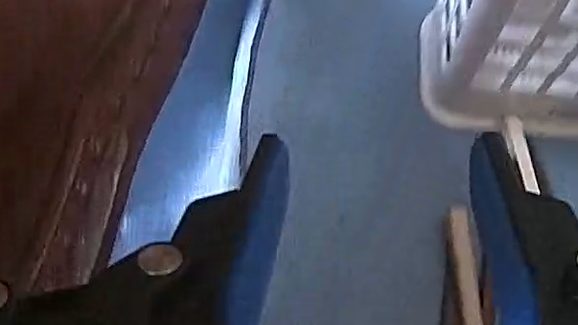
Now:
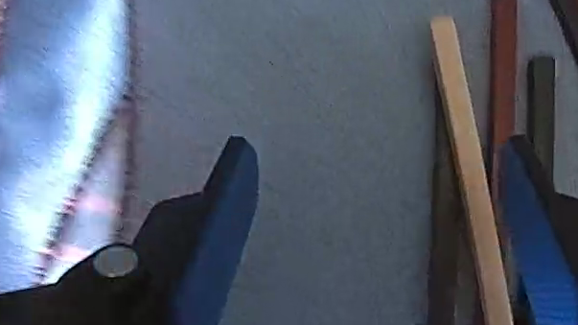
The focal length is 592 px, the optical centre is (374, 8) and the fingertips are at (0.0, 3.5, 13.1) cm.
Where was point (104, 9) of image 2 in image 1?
[215, 175]
